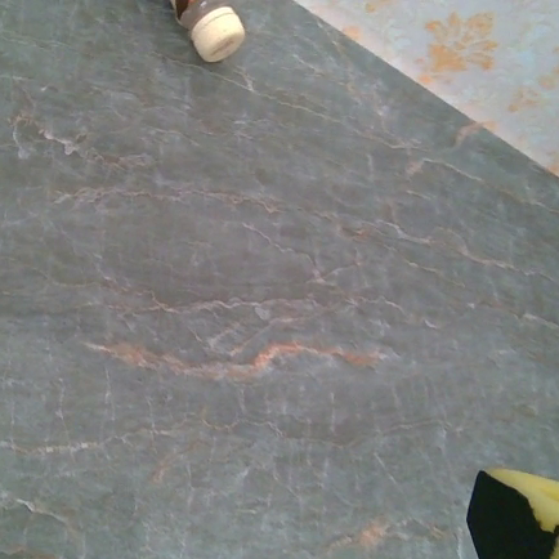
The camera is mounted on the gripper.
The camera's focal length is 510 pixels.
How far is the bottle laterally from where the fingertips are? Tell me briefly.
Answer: The side-to-side move that centers the gripper on the bottle is 5 millimeters left.
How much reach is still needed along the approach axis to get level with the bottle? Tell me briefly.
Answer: The along-axis distance from the fingertips to the bottle works out to 290 millimeters.
